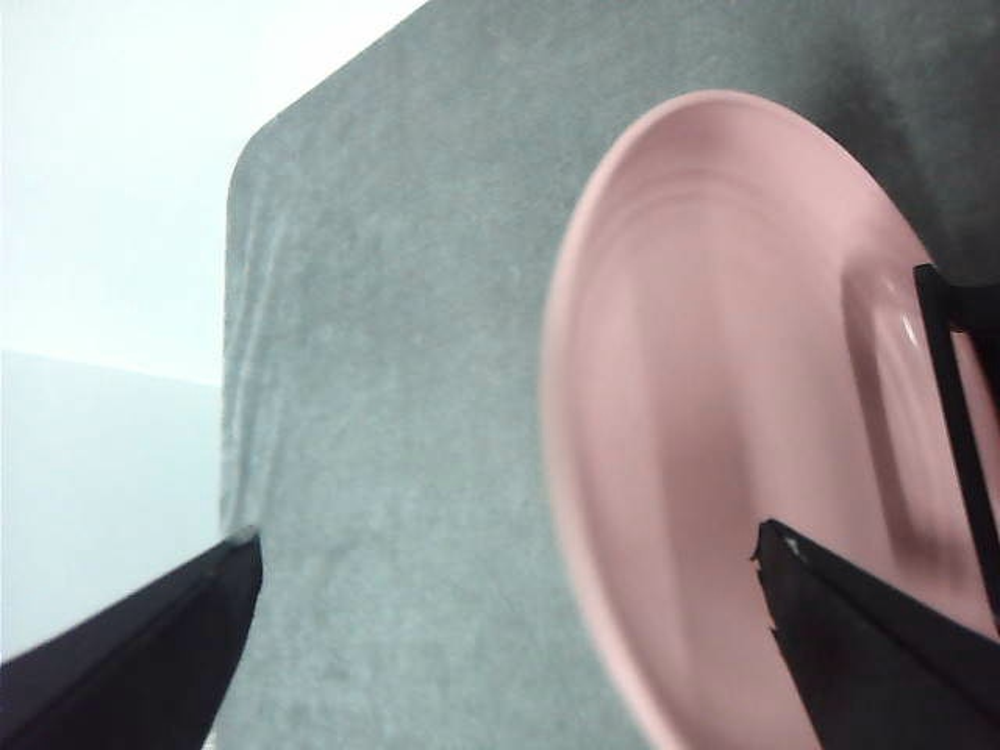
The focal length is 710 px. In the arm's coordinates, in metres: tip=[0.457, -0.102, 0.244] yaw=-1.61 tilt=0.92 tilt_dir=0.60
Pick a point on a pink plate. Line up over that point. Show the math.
Pink plate: at (738, 378)
Going straight down, the gripper lands at: (617, 558)
Gap right in the image ≈ 0.004 m
Gap up in the image ≈ 0.058 m
Image right, in the arm's axes = (cos(yaw), sin(yaw)) = (cos(-1.61), sin(-1.61)) = (-0.039, -0.999)
Image up, in the arm's axes = (-sin(yaw), cos(yaw)) = (0.999, -0.039)
Move = gap right · image right + gap up · image up = 0.004 · (-0.039, -0.999) + 0.058 · (0.999, -0.039) = (0.058, -0.006) m
New position = tip + move = (0.457, -0.102) + (0.058, -0.006) = (0.515, -0.108) m
Distance to move = √(0.058² + (-0.006)²) = 0.058 m
Already lined up (within 0.02 m)? 0.058 ≥ 0.02, so no
